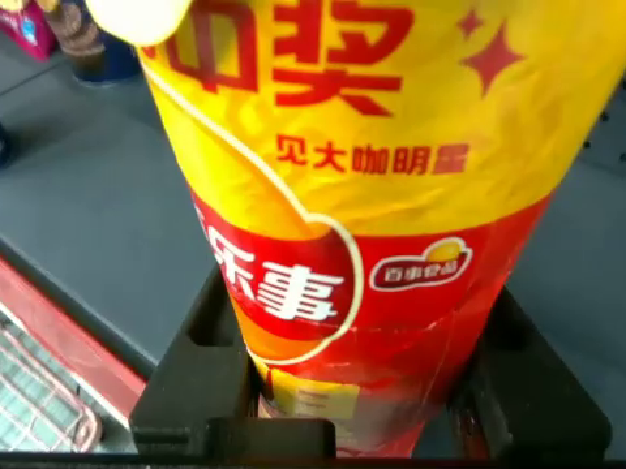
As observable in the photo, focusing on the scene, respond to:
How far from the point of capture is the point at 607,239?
28.4cm

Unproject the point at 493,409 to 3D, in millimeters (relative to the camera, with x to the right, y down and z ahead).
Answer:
(32, 31, 76)

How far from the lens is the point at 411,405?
0.087 m

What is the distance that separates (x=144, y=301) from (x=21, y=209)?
125 millimetres

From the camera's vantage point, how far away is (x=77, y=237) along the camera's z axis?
281mm

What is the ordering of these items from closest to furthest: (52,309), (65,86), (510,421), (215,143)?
(215,143) < (510,421) < (52,309) < (65,86)

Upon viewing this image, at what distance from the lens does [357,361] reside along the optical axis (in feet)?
0.237

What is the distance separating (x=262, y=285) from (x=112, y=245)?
0.247m

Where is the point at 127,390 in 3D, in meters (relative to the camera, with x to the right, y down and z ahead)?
(-0.096, 0.081, 0.224)

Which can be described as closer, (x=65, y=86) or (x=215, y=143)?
(x=215, y=143)

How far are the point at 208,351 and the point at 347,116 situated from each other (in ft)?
0.195

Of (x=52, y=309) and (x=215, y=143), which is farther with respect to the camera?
(x=52, y=309)

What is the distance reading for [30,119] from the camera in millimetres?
362

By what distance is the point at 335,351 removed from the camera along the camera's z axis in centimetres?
7.0

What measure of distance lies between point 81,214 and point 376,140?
0.299 m

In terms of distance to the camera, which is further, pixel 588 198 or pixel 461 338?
pixel 588 198

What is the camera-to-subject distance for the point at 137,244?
0.917 ft

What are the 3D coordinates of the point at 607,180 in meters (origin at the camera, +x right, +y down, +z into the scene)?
(0.216, -0.040, 0.318)

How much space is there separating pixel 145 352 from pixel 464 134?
22.7 cm

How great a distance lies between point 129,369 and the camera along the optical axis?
0.226 metres

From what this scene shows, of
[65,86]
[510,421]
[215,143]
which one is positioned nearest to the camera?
[215,143]

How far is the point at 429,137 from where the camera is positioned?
4.4 centimetres

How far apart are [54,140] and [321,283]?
0.362 meters
